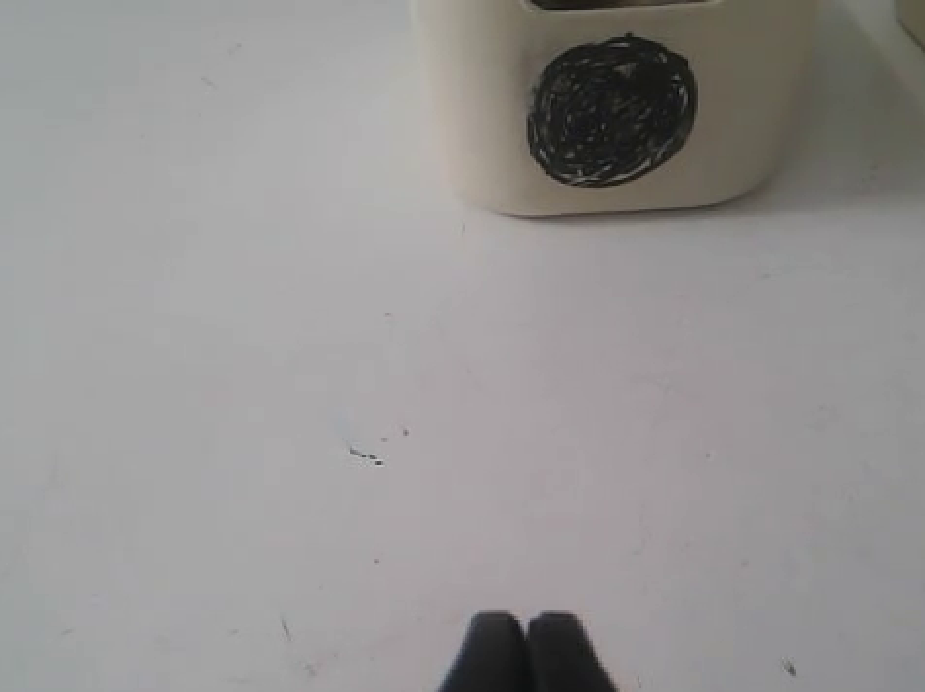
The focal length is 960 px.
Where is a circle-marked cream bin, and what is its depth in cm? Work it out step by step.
Position in the image: (624, 106)
Edges: (435, 107), (792, 107)
Size in the image = 792 - 435 = 357 px
Real size ~ 15.0 cm
Distance = focal length * real size / size in the image = 960 * 15.0 / 357 = 40.3 cm
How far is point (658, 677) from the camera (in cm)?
25.6
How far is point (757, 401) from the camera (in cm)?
33.6
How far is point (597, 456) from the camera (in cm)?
32.0
